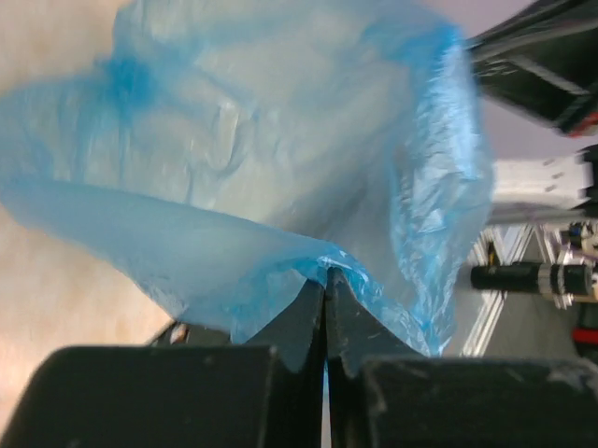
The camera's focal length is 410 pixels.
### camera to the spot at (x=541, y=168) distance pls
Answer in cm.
It's roughly 50.3 cm from the lens.

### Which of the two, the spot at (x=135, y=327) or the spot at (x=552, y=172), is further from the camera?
That's the spot at (x=552, y=172).

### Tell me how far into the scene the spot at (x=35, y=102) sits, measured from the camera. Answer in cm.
It's 37.6 cm away.

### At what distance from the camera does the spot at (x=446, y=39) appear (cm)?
Close to 19.6 cm.

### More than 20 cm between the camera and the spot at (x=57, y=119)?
yes

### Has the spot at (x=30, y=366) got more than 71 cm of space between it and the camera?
no

